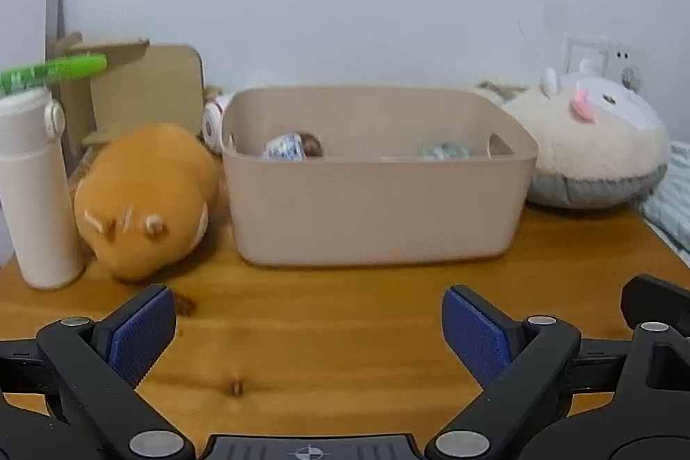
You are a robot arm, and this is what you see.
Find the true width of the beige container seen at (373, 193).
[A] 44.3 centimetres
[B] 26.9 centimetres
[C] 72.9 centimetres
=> B
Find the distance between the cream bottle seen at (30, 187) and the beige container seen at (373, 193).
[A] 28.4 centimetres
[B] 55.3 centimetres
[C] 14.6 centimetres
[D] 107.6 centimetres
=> A
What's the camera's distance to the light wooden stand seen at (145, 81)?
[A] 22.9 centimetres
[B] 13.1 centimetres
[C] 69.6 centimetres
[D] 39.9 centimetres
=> C
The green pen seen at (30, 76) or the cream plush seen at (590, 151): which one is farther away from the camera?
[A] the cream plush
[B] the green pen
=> A
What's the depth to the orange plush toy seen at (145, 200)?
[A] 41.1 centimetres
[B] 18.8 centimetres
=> A
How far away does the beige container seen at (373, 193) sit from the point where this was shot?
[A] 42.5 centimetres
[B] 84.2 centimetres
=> A
